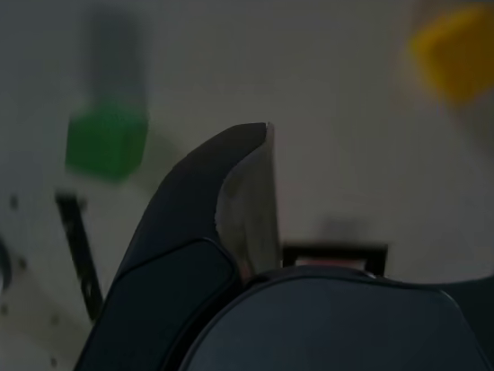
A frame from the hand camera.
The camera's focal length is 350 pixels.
Determine the physical width of the matte green cube.
(a) 3 centimetres
(b) 1 centimetre
(c) 10 centimetres
(d) 5 centimetres
(d)
I'd like the distance from the camera to the matte green cube.
(a) 15 centimetres
(b) 9 centimetres
(c) 24 centimetres
(c)
